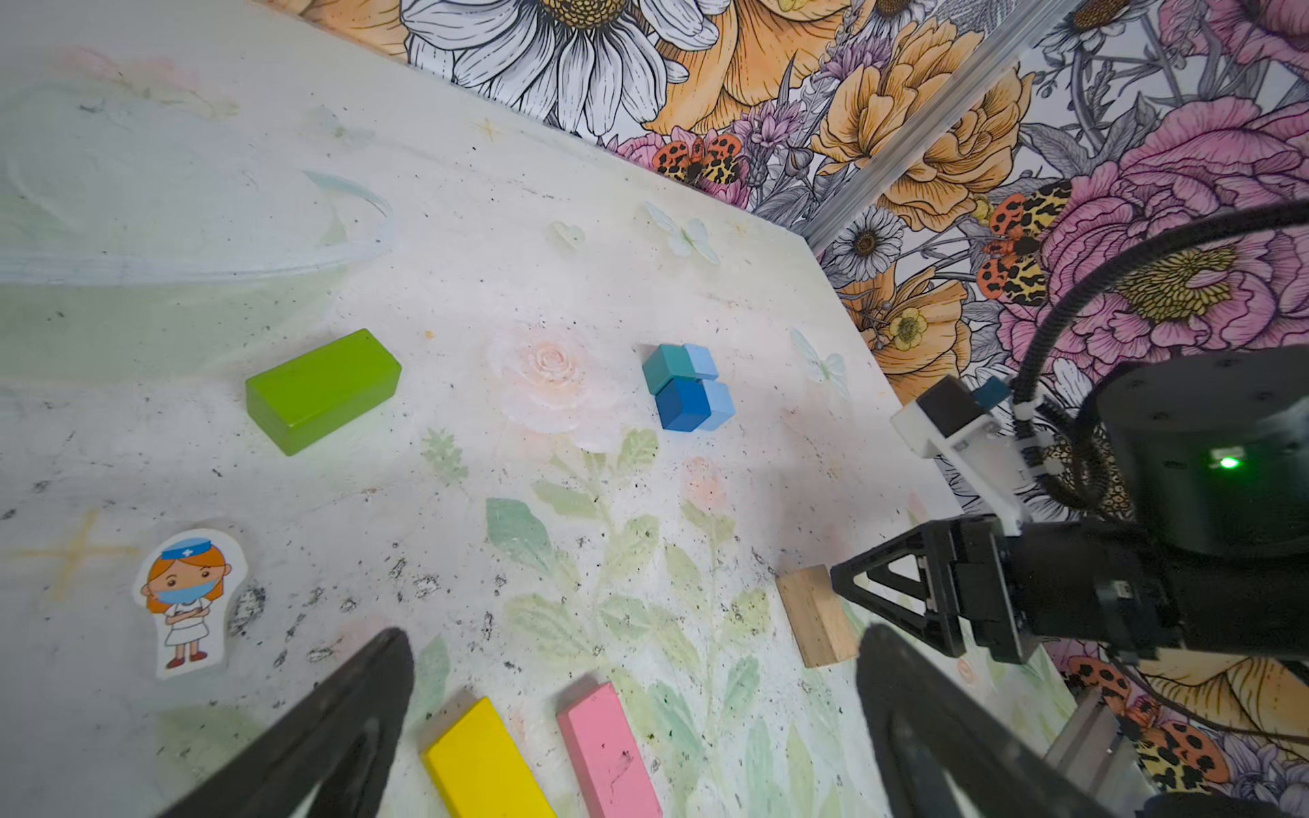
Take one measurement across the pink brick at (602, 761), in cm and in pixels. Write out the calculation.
Physical size ≈ 3.1 cm
Endpoints: (576, 771), (637, 749)
Size in the image = √((637 - 576)² + (771 - 749)²) = 65 px
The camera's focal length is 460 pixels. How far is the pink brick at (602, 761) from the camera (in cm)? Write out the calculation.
Distance = focal length × physical size / size in the image = 460 × 3.1 / 65 = 21.9 cm
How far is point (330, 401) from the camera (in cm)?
22.4
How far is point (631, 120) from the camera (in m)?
0.606
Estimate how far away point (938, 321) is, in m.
0.721
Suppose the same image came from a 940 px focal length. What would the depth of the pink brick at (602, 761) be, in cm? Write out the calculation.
Distance = focal length × physical size / size in the image = 940 × 3.1 / 65 = 44.8 cm
